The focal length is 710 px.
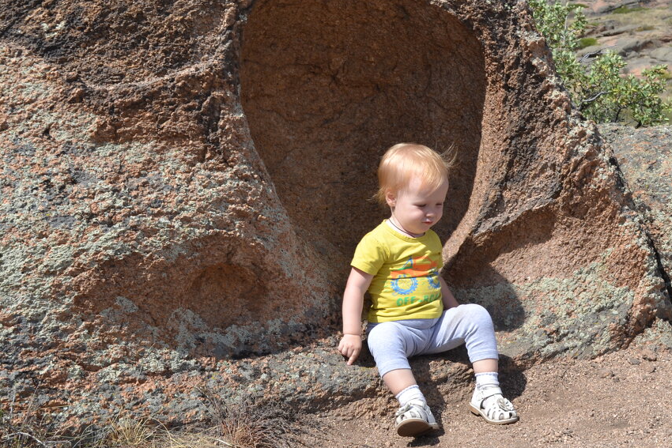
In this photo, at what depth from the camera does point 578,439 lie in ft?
8.87

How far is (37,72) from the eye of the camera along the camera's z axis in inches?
111

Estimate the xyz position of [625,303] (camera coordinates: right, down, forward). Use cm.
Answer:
(138, 38, 334)

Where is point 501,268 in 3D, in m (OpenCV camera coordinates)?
(0.83, 0.22, 3.52)

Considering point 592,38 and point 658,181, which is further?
point 592,38

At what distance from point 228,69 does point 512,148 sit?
1394 mm

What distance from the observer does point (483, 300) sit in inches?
137

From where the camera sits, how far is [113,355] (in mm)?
2629

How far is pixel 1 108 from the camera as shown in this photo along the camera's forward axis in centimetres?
276

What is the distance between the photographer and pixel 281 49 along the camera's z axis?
3423 millimetres

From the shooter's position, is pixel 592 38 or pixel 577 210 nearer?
pixel 577 210

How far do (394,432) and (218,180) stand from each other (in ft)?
4.04

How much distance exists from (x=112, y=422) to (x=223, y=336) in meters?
0.54

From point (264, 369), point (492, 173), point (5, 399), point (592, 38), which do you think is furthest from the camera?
point (592, 38)

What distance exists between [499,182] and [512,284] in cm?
51

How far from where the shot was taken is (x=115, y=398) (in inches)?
102

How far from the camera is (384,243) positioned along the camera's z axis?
121 inches

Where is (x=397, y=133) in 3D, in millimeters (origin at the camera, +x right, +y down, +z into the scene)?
(330, -484, 3786)

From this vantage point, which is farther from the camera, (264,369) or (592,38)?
(592,38)

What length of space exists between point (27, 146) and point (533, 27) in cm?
226

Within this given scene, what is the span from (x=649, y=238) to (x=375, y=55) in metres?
1.64

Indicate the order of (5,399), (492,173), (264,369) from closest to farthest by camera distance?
(5,399) < (264,369) < (492,173)

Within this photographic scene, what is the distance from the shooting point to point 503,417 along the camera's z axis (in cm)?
283
